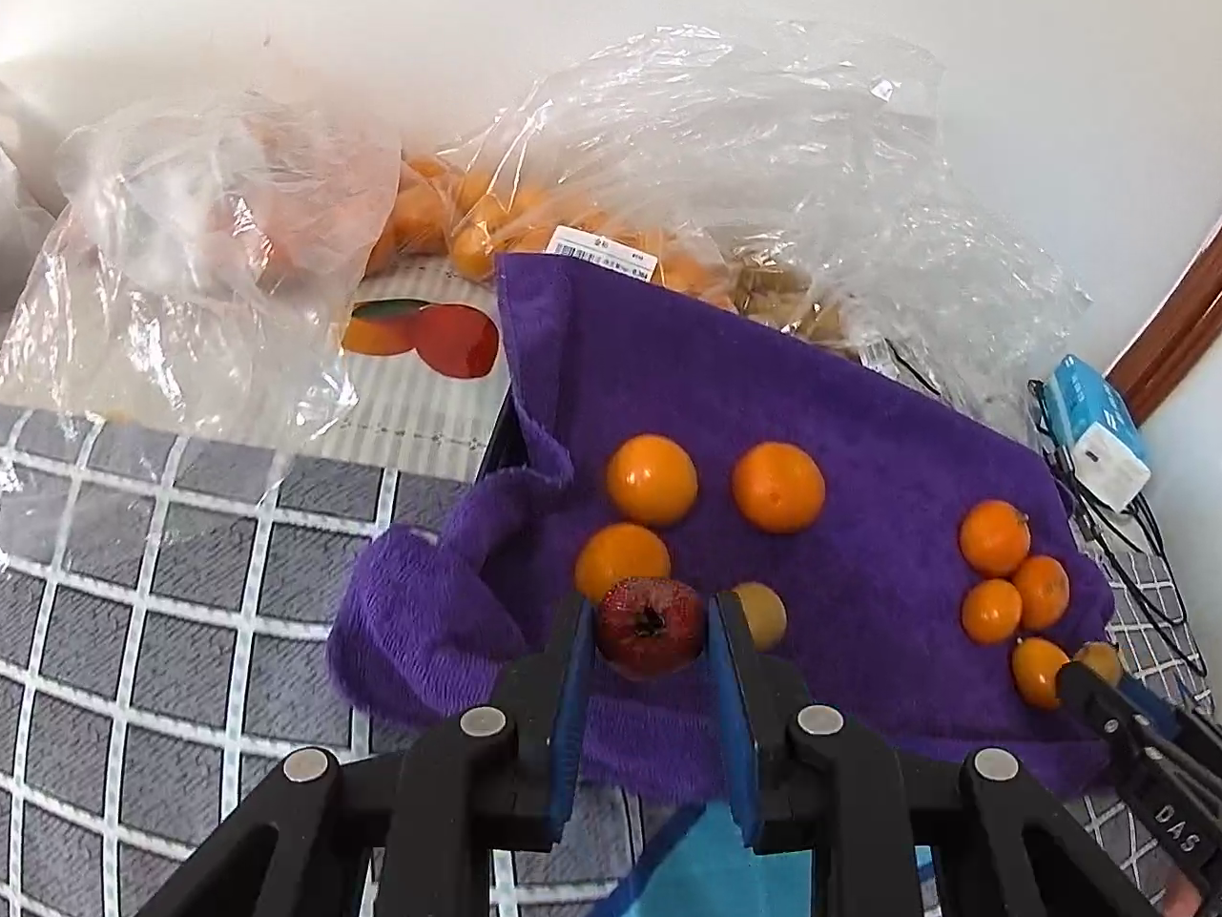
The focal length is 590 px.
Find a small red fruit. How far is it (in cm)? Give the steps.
Location: (649, 626)
Endpoints: (650, 578), (650, 677)
Span in pixels = 677 - 578 = 99 px
Actual span ≈ 2.0 cm
Depth = focal length * actual span / span in pixels = 590 * 2.0 / 99 = 11.9 cm
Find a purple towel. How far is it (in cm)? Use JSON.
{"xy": [611, 360], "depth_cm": 27.2}
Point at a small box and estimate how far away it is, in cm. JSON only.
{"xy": [1088, 415], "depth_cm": 40.4}
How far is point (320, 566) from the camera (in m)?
0.17
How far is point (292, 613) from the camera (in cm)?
15.9
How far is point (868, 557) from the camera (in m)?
0.26
